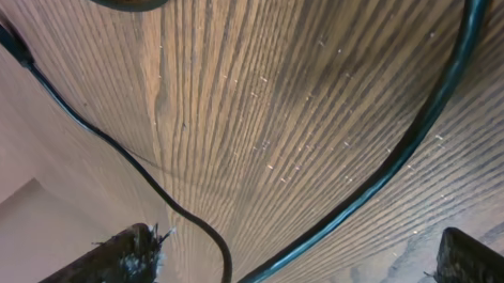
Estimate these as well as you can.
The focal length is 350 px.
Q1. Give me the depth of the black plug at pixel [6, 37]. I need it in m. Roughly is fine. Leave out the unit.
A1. 0.23

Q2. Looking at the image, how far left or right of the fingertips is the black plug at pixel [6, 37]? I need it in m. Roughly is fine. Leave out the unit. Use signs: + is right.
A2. -0.20

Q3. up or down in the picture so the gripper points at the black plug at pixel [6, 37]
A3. up

